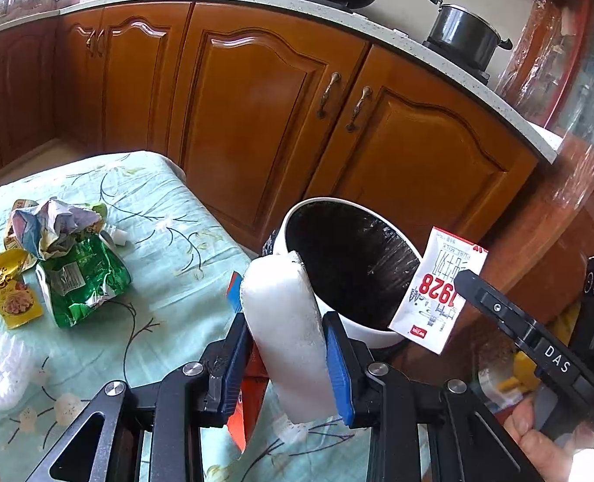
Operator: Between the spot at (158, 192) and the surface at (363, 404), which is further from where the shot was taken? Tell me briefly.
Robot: The farther one is the spot at (158, 192).
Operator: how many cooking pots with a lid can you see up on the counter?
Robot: there's one pot with a lid.
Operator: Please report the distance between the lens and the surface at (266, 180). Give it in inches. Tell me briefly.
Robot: The camera is 27.0 inches from the surface at (266, 180).
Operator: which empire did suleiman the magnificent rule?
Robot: the ottoman empire
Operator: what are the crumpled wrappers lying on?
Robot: a light blue tablecloth with a branch pattern
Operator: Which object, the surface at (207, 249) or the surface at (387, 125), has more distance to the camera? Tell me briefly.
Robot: Looks like the surface at (387, 125).
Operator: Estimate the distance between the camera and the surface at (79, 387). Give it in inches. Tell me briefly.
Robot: The surface at (79, 387) sits about 4.9 inches away.
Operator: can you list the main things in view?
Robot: there are crumpled wrappers, a trash bin with a black liner, a white and red box, wooden cabinets, a pot and black gripper jaws.
